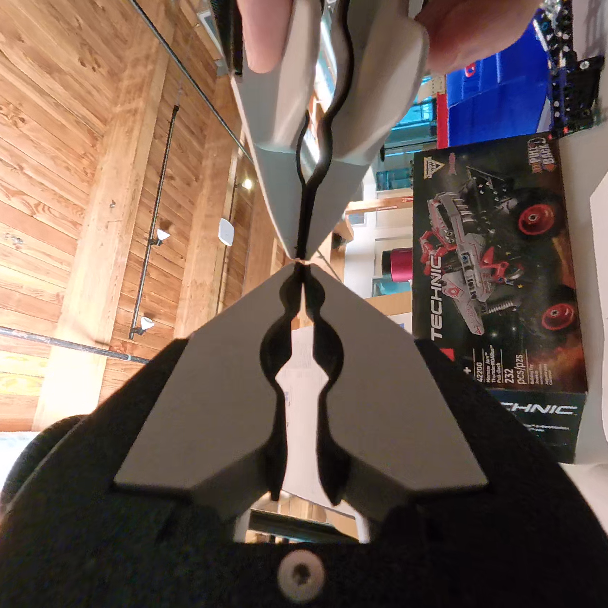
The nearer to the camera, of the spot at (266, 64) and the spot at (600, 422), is the spot at (266, 64).
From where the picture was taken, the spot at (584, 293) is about 0.325 meters away.
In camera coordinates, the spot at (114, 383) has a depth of 3.224 meters.
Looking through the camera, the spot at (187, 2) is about 4.154 meters away.
